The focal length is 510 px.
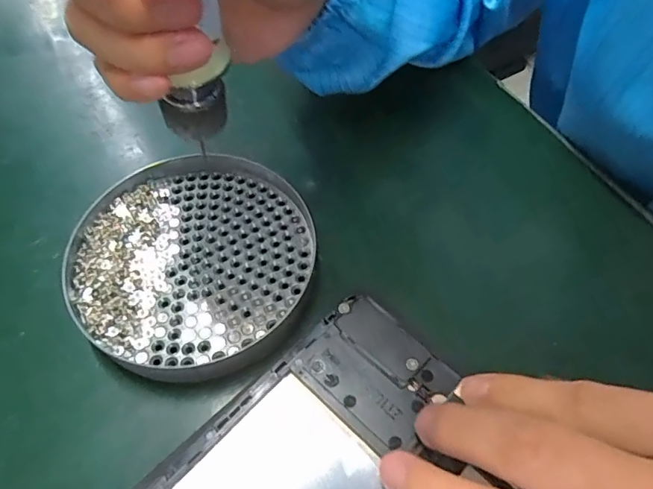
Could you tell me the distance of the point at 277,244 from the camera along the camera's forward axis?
249mm

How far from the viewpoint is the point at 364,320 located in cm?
20.6

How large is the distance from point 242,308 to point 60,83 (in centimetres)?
21.3

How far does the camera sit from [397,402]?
0.622 ft

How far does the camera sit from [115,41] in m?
0.163

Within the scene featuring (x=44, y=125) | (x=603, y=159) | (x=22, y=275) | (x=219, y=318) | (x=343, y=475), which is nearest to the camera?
(x=343, y=475)

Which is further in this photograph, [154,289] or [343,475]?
[154,289]

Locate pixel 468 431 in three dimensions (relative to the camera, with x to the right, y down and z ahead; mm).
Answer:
(42, 55, 152)

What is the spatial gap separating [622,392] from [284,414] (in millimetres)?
113

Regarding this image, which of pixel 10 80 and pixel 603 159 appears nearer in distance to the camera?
pixel 603 159

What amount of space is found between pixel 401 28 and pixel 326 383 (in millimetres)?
170

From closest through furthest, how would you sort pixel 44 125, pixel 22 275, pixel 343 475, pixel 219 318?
pixel 343 475 → pixel 219 318 → pixel 22 275 → pixel 44 125

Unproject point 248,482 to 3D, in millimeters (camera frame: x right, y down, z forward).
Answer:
(-27, 83, 179)

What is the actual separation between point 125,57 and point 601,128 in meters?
0.228

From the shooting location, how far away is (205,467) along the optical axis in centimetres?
18.1

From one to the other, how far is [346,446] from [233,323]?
0.075 metres

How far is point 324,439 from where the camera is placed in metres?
0.186

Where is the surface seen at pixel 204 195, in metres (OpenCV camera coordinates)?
(-0.063, -0.025, 0.265)

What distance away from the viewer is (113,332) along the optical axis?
223 millimetres

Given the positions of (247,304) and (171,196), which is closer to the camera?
(247,304)

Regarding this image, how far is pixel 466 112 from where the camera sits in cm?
32.9

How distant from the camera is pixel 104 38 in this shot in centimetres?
16.4

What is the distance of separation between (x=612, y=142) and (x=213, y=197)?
0.206 meters
